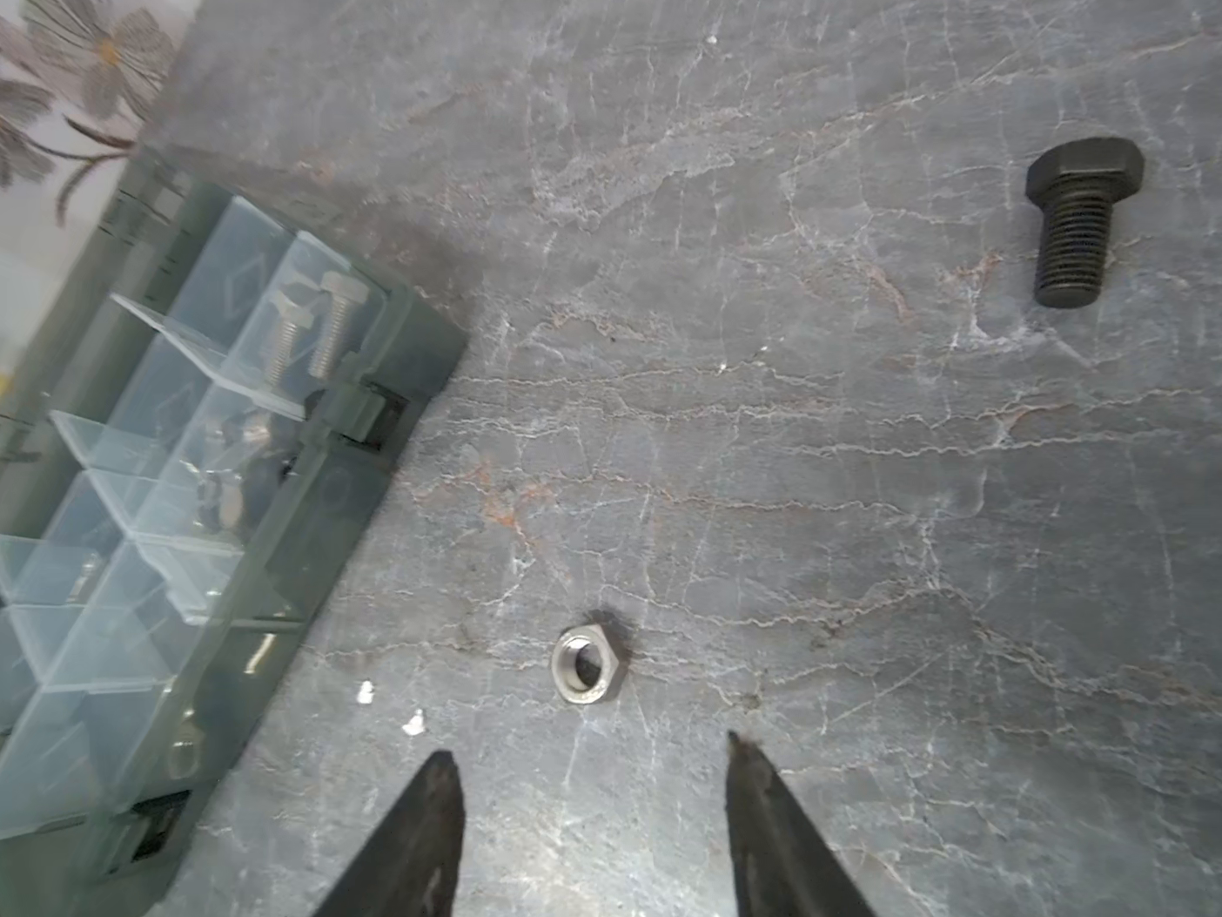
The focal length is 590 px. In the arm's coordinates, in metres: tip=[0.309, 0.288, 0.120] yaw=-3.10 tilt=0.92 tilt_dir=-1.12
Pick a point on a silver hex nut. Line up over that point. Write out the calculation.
Silver hex nut: pixel (588, 668)
Going straight down, the gripper lands at: (742, 731)
Gap right in the image ≈ -0.053 m
Gap up in the image ≈ 0.018 m
Image right, in the arm's axes = (cos(yaw), sin(yaw)) = (cos(-3.10), sin(-3.10)) = (-0.999, -0.042)
Image up, in the arm's axes = (-sin(yaw), cos(yaw)) = (0.042, -0.999)
Move = gap right × image right + gap up × image up = -0.053 × (-0.999, -0.042) + 0.018 × (0.042, -0.999) = (0.054, -0.016) m
Goal = tip + move = (0.309, 0.288) + (0.054, -0.016) = (0.363, 0.272) m
Length of the move = √(0.054² + (-0.016)²) = 0.056 m
Lined up before the move (within 0.02 m)? 0.056 ≥ 0.02, so no
